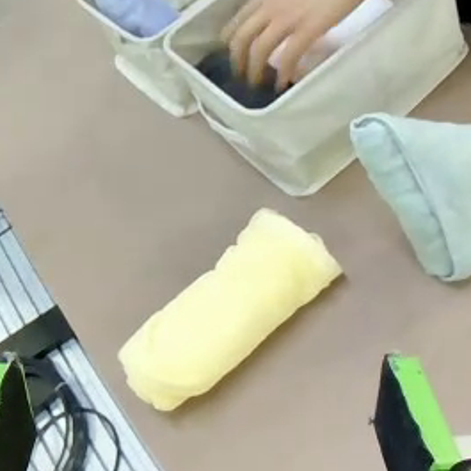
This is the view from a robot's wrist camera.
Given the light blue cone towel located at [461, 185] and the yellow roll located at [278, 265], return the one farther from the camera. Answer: The yellow roll, it's more distant.
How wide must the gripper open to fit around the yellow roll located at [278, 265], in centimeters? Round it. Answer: Around 8 cm across.
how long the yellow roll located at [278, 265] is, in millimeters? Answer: It comes to about 219 mm.
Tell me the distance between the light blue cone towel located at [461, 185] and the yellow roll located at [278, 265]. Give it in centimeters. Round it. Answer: Around 18 cm.
